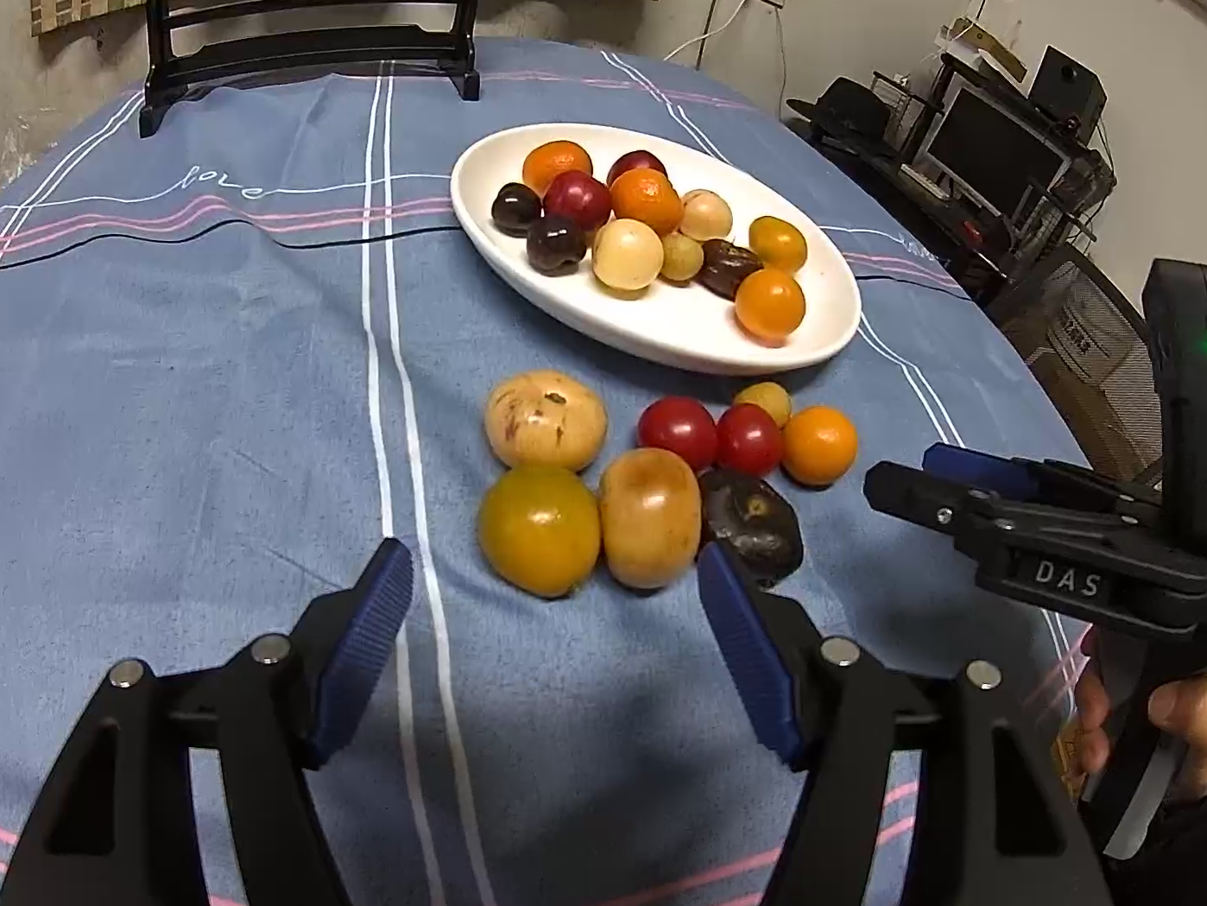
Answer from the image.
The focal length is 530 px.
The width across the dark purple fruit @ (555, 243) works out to 3.0 cm.
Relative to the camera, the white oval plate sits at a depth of 26.7 cm.
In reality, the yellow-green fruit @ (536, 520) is 3.6 cm wide.
